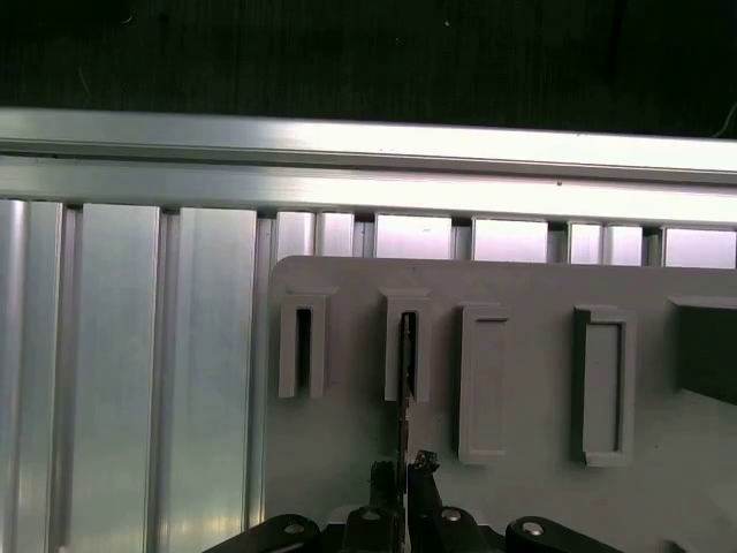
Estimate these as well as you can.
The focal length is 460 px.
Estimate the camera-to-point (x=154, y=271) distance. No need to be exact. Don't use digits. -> eighteen centimetres
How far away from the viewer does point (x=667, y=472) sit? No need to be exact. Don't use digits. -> eighteen centimetres
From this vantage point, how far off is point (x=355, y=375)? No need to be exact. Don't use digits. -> eighteen centimetres
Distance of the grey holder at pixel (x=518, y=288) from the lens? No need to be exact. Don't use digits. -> eighteen centimetres
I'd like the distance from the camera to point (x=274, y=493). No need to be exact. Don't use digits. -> eighteen centimetres
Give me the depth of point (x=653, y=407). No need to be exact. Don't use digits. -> eighteen centimetres
